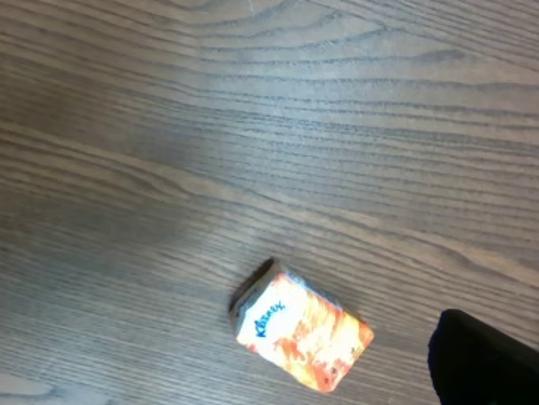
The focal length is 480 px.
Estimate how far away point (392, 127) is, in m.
0.31
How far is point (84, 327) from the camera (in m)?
0.31
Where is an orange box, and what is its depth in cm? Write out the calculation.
Pixel: (293, 324)
Endpoints: (244, 291), (350, 366)
Size in pixels = √((350 - 244)² + (366 - 291)²) = 130 px
Real size ≈ 8.0 cm
Depth = focal length × real size / size in pixels = 480 × 8.0 / 130 = 29.5 cm
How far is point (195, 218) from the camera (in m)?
0.31
